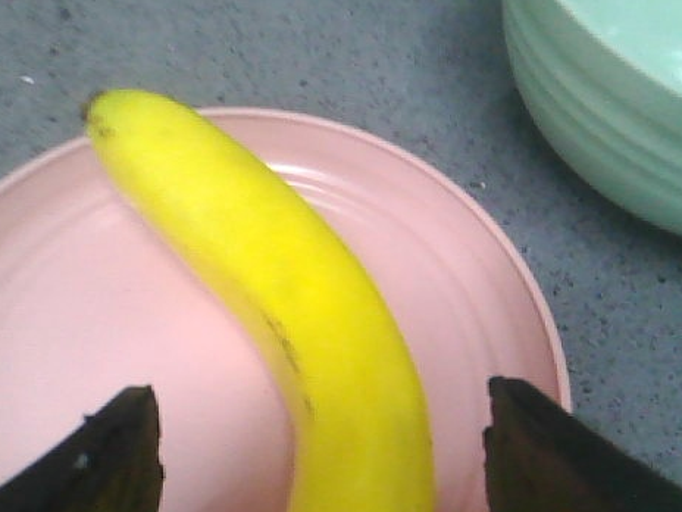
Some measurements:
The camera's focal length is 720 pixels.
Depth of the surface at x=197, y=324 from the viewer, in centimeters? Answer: 23.5 centimeters
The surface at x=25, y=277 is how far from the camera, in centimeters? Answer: 23.5 centimeters
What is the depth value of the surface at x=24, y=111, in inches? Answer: 11.0 inches
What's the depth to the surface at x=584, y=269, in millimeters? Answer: 262 millimeters
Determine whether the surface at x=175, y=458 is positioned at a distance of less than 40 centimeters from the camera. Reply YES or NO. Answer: YES
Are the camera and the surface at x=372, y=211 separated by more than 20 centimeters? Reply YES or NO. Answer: YES
